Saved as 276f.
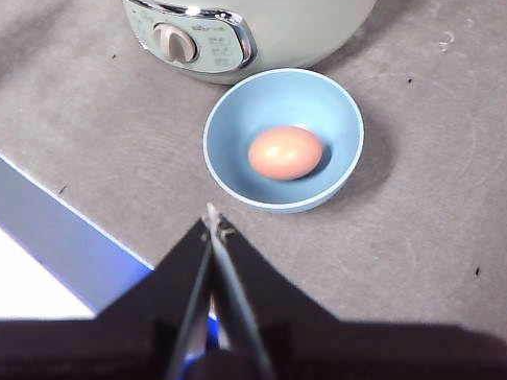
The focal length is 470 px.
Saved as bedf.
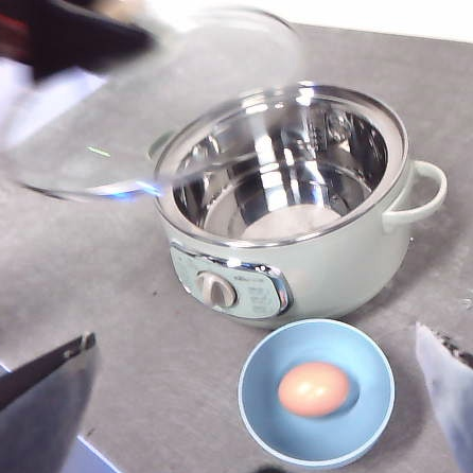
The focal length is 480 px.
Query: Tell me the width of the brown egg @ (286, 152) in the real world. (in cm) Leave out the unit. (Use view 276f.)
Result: 5.8
